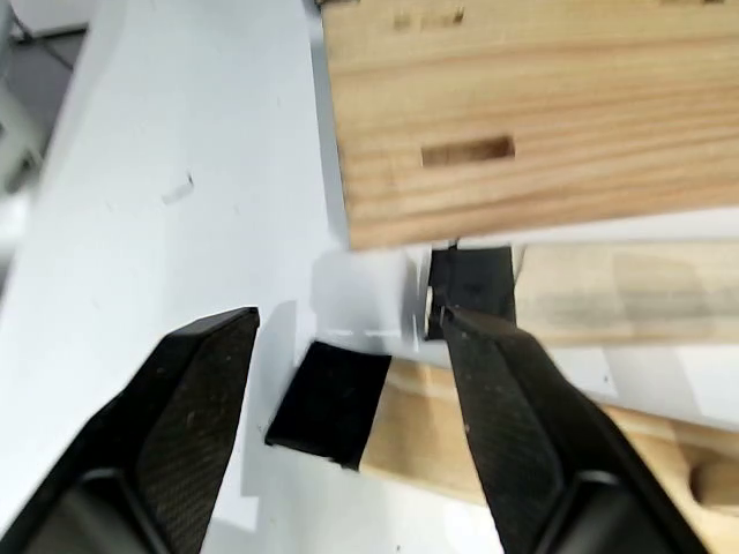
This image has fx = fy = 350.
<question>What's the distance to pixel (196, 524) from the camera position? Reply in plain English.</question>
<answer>The camera is 6.8cm from pixel (196, 524).</answer>
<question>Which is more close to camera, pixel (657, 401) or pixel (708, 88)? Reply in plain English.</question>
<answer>It looks like pixel (657, 401) is nearer.</answer>
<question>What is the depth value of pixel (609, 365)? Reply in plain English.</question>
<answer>Around 12.0cm.</answer>
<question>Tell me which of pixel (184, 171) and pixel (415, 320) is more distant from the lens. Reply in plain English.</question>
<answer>Pixel (184, 171) is farther.</answer>
